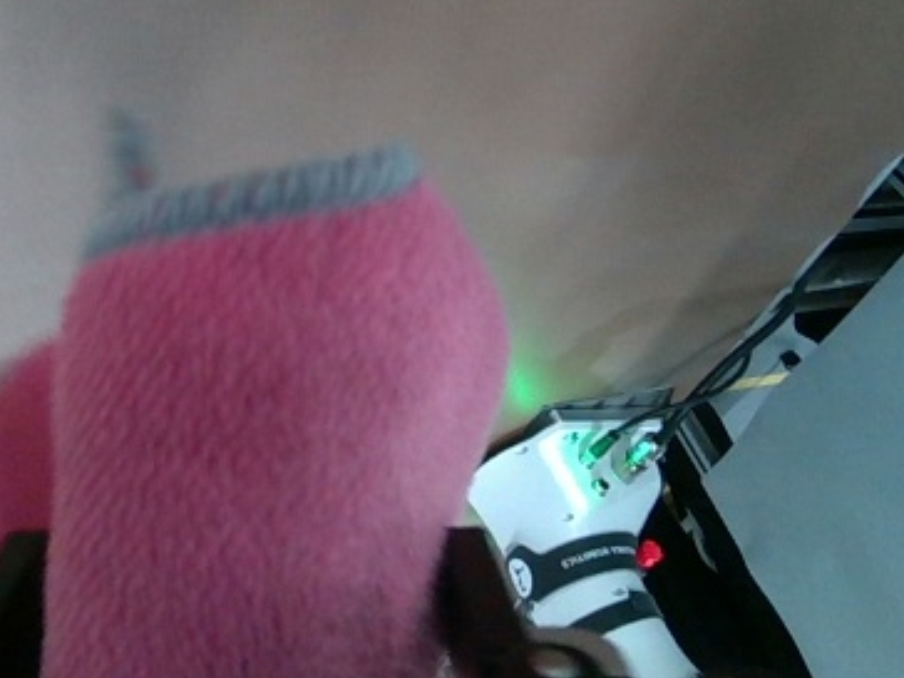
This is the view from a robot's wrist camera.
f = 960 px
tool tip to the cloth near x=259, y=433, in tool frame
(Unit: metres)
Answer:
0.003 to the right, 0.036 up, 0.035 back
